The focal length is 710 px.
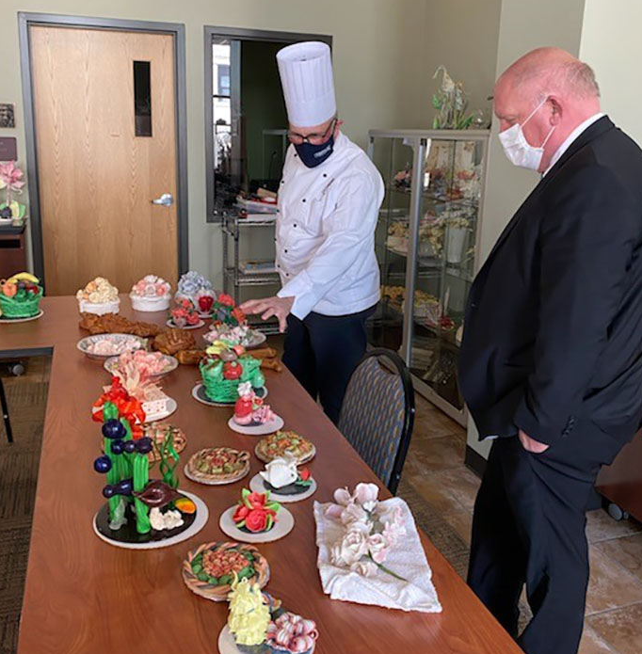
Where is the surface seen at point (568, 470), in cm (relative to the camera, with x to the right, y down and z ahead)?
(57, 33, 165)

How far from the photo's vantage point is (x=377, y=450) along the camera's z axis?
175 cm

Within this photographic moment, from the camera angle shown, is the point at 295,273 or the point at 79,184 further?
the point at 79,184

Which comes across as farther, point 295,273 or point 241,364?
point 295,273

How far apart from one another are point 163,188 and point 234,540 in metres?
3.69

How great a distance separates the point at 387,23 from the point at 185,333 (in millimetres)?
3302

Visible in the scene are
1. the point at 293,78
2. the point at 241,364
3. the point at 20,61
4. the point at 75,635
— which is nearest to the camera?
the point at 75,635

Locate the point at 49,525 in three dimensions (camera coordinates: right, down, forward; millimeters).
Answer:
(-482, 352, 1255)

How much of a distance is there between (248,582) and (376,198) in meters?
1.73

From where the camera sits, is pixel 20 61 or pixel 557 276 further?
pixel 20 61

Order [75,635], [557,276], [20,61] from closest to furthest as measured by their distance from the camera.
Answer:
[75,635], [557,276], [20,61]

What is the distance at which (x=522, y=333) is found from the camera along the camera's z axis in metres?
1.61

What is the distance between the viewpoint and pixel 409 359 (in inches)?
164

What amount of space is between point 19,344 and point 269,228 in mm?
2745

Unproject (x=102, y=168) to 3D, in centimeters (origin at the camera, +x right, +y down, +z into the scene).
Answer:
(-138, -99, 443)

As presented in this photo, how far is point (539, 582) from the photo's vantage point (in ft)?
5.52

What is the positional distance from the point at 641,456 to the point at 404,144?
2.27 metres

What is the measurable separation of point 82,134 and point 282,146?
4.32 ft

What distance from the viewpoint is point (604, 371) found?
61.2 inches

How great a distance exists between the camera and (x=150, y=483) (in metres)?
1.28

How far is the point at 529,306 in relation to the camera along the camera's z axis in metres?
1.59

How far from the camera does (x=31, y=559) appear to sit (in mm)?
1165

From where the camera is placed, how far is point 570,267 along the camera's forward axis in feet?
4.68
